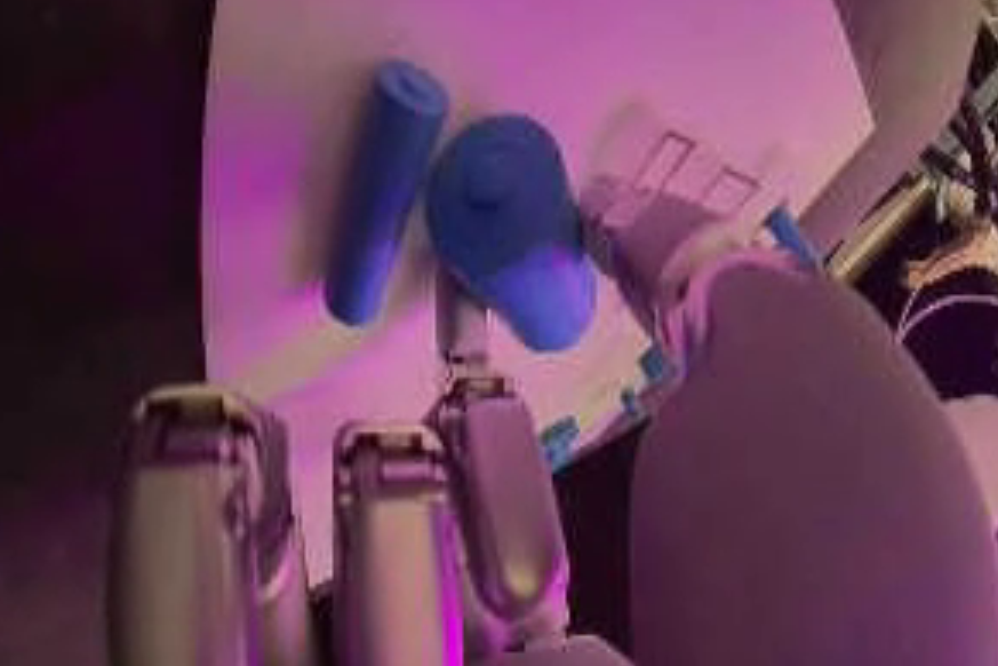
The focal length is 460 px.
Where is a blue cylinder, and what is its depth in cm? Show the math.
Pixel: (385, 187)
Endpoints: (334, 317), (419, 70)
Span in pixels = √((419 - 334)² + (317 - 70)²) = 261 px
Physical span ≈ 4.8 cm
Distance from the camera = focal length · physical span / span in pixels = 460 · 4.8 / 261 = 8.5 cm
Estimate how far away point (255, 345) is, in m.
0.105
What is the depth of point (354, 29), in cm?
6.7
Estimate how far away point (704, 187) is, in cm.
15.1
